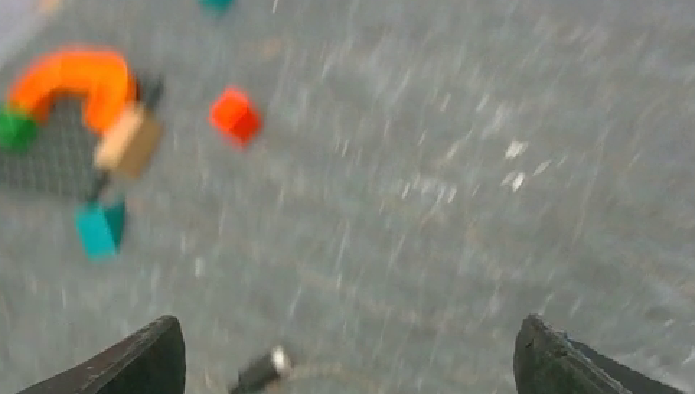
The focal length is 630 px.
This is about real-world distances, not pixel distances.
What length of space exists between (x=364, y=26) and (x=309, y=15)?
5.5 centimetres

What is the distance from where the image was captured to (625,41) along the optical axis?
0.428m

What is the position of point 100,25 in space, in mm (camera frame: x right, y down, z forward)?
(-238, -163, 619)

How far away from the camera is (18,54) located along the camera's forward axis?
63.7cm

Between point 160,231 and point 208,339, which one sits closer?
point 208,339

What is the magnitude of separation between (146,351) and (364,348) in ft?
0.842

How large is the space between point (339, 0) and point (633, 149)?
27.2cm

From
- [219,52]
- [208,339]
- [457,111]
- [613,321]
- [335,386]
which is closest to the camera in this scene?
[613,321]

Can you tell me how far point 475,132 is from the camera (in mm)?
424

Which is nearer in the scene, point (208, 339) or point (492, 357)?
point (492, 357)

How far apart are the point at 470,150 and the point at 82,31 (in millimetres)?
417

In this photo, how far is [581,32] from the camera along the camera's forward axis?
1.454 ft

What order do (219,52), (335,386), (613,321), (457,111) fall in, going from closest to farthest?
(613,321) < (335,386) < (457,111) < (219,52)

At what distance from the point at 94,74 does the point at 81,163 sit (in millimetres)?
81

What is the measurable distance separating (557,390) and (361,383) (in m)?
0.250

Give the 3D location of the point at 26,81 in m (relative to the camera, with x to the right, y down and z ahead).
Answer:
(-0.281, -0.100, 0.559)

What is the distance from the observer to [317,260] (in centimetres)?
40.6

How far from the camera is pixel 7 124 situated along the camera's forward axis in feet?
1.739

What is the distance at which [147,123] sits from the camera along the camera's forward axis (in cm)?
49.9

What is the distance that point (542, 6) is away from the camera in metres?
0.466

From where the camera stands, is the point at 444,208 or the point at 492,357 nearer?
the point at 492,357

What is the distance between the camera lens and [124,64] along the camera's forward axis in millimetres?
575

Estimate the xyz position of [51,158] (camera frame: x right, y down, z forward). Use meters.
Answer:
(-0.244, -0.031, 0.521)
